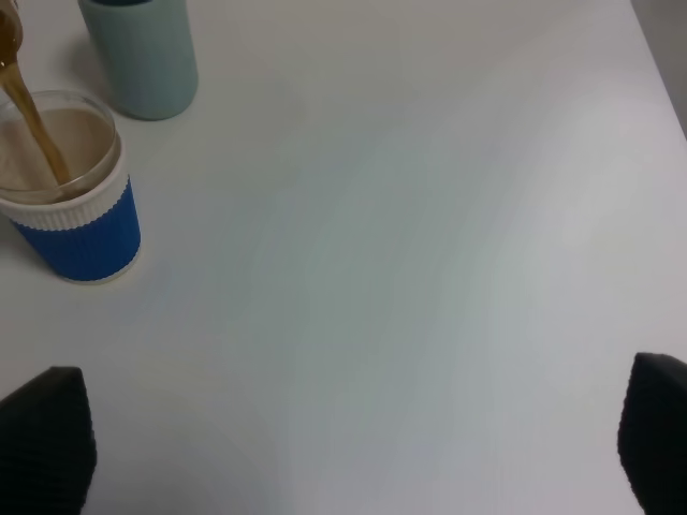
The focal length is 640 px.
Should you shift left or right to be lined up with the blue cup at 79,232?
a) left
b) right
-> a
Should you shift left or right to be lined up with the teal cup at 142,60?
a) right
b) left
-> b
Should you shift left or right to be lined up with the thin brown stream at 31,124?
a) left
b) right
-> a
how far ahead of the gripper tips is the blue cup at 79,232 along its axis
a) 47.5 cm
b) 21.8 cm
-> b
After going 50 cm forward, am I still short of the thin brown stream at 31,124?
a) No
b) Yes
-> a
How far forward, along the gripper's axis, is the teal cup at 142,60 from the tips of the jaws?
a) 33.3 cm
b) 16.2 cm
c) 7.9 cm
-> a
